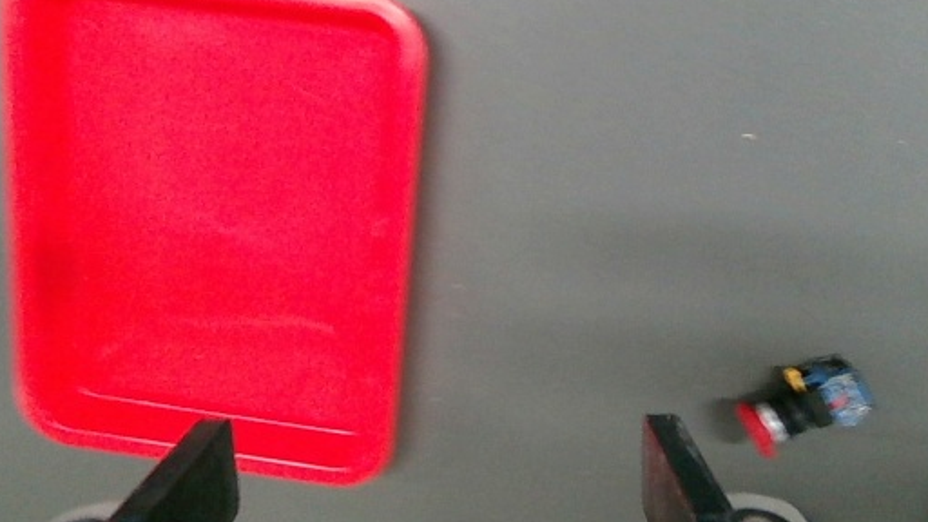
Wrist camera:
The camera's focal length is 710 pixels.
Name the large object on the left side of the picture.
A red tray
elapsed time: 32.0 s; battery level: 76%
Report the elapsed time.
32.0 s
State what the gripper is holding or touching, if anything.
The gripper is open and isn't holding anything.
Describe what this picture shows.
A shallow red tray lies on a grey surface to the left, with a small red, black, yellow and blue part at the lower right and two dark gripper fingers at the bottom edge.
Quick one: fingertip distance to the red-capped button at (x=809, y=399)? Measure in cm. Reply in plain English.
Right now, the red-capped button at (x=809, y=399) is 36.9 cm from the gripper tips.
